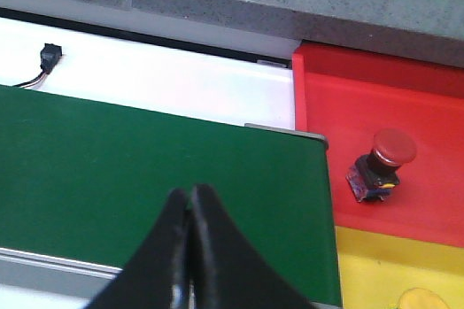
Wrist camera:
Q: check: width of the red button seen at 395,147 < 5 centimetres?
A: yes
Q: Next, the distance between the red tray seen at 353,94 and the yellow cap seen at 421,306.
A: about 29.4 centimetres
